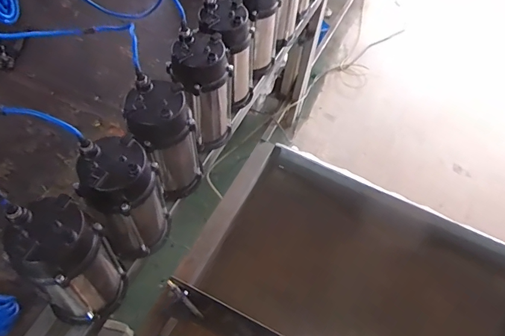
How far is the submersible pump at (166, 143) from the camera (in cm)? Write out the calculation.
Edges: (139, 71), (187, 195)
Real span ≈ 27.9 cm
Span in the image = √((187 - 139)² + (195 - 71)²) = 133 px
Focal length ≈ 390 px
Depth = focal length × real span / span in the image = 390 × 27.9 / 133 = 81.8 cm
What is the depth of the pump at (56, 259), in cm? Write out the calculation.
Edges: (18, 208), (112, 311)
Real span ≈ 23.4 cm
Span in the image = √((112 - 18)² + (311 - 208)²) = 139 px
Depth = focal length × real span / span in the image = 390 × 23.4 / 139 = 65.7 cm
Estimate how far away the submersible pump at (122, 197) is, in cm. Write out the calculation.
Edges: (90, 141), (160, 247)
Real span ≈ 24.1 cm
Span in the image = √((160 - 90)² + (247 - 141)²) = 127 px
Depth = focal length × real span / span in the image = 390 × 24.1 / 127 = 74.0 cm
